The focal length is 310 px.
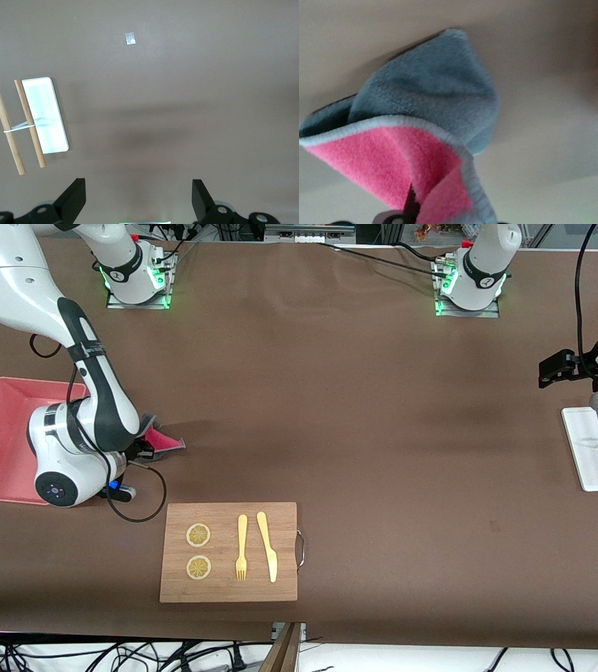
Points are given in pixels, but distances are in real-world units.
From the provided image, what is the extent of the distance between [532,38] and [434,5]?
0.07 m

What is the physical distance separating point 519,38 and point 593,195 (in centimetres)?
25.5

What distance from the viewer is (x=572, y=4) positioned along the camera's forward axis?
192mm

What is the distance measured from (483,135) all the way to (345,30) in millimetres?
124

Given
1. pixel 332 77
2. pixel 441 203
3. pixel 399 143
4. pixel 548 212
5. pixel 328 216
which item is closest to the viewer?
pixel 441 203

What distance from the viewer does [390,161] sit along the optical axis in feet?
0.62

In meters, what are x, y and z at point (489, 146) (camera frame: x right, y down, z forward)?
(0.037, 0.030, 0.281)

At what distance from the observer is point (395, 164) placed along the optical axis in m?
0.19

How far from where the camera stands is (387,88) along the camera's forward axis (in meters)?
0.19

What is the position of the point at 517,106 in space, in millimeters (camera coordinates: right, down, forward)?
(56, -5, 250)

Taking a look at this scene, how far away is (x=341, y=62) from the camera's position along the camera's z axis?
0.20m

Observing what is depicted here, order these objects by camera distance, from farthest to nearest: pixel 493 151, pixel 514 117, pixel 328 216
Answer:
1. pixel 328 216
2. pixel 493 151
3. pixel 514 117

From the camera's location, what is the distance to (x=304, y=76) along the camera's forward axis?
202 mm

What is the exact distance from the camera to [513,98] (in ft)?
0.80

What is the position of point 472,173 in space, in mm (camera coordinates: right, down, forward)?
(10, 24, 128)

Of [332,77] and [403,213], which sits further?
[332,77]

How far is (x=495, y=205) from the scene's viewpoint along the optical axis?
0.36 metres

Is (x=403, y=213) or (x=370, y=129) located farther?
(x=370, y=129)

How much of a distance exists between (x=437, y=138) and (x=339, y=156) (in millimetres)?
81

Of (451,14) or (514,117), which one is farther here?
(514,117)

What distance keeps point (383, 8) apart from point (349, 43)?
0.105 ft

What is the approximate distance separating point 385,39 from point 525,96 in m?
0.12

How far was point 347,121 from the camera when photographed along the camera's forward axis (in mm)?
215
